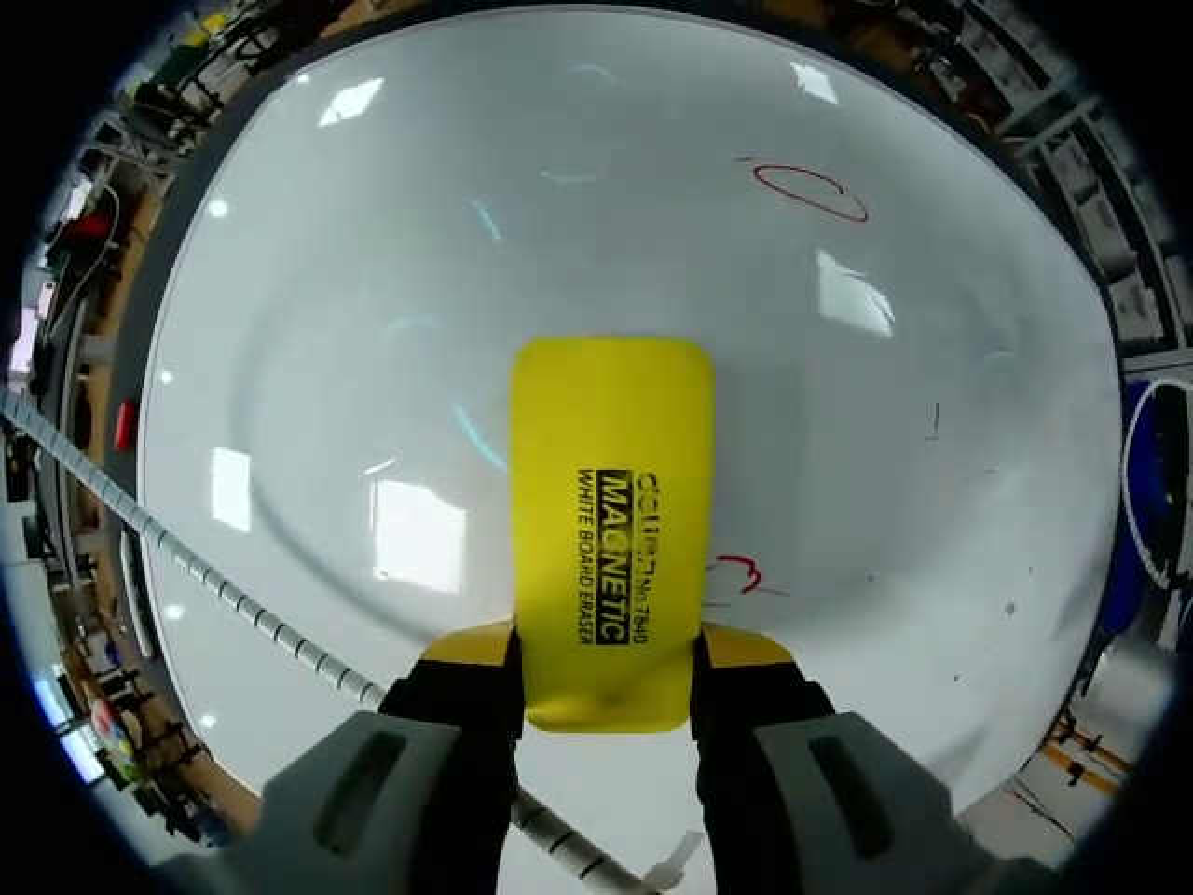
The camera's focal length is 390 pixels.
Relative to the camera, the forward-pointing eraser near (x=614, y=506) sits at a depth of 8.5 cm.
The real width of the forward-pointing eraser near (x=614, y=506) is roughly 4.5 cm.
